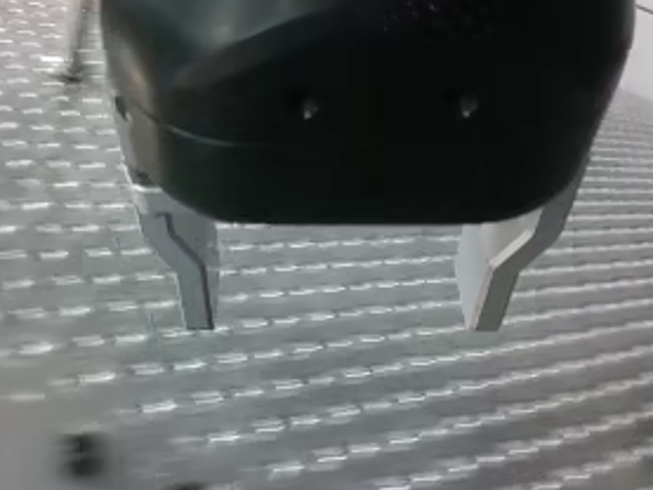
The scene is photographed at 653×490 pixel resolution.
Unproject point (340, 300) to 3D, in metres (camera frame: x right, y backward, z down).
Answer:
(0.005, -0.273, 0.021)

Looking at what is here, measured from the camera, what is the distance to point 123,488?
0.572 feet

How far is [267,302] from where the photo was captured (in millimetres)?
255

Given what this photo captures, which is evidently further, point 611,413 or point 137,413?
point 611,413

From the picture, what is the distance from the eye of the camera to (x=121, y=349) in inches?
8.33

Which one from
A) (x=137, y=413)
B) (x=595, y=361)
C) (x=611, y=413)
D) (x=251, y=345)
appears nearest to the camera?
(x=137, y=413)

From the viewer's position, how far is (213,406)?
207 mm

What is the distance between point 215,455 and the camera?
0.193 metres

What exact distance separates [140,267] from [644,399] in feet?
0.671

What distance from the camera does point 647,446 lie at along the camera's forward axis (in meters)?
0.267

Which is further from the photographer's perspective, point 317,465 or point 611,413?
point 611,413

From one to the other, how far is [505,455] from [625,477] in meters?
0.047

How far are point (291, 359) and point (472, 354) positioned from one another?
0.078 m

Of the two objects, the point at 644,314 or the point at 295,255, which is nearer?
the point at 295,255

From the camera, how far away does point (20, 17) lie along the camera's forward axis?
0.383 m

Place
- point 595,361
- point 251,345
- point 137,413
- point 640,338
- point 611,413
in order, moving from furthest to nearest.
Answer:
point 640,338, point 595,361, point 611,413, point 251,345, point 137,413

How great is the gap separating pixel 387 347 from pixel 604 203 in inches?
10.07

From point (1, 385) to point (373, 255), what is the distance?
6.55 inches

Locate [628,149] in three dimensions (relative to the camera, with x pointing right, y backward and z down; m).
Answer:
(0.233, -0.573, -0.073)

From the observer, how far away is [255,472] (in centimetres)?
19.3

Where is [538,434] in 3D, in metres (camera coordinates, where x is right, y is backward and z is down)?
(0.073, -0.250, 0.066)

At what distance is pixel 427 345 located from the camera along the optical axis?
0.270m

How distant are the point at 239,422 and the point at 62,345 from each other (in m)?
0.057
